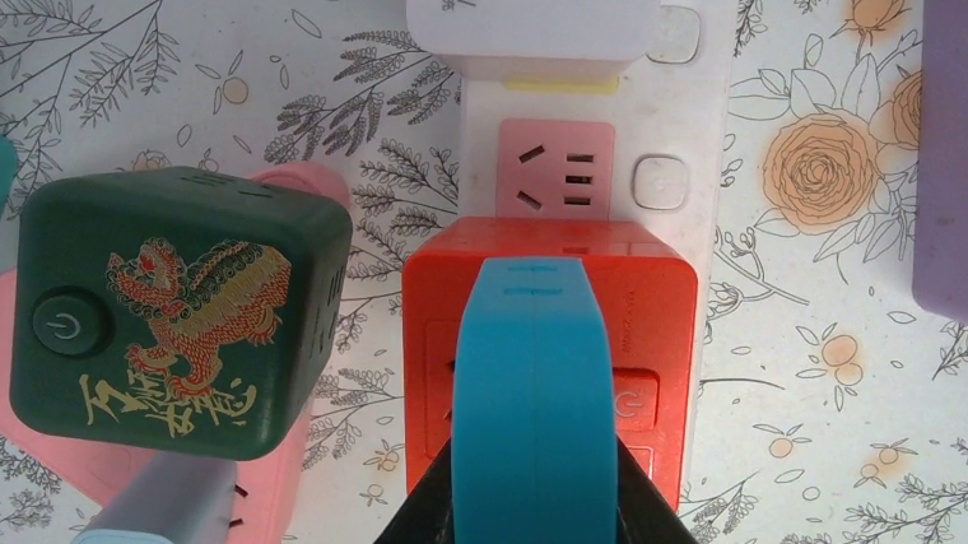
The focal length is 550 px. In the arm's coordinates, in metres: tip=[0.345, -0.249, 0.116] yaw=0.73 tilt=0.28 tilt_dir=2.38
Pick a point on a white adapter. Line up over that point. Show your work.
White adapter: at (521, 18)
Spot straight below the gripper: (539, 310)
Error right in the image ≈ -0.002 m
Error up in the image ≈ 0.080 m
Image right, in the arm's axes = (cos(yaw), sin(yaw)) = (cos(0.73), sin(0.73)) = (0.745, 0.667)
Image up, in the arm's axes = (-sin(yaw), cos(yaw)) = (-0.667, 0.745)
Move = error right × image right + error up × image up = -0.002 × (0.745, 0.667) + 0.080 × (-0.667, 0.745) = (-0.055, 0.058) m
Target = tip + move = (0.345, -0.249) + (-0.055, 0.058) = (0.290, -0.191) m
Length of the move = √((-0.055)² + 0.058²) = 0.080 m
Lined up to begin with (within 0.02 m)? 0.080 ≥ 0.02, so no
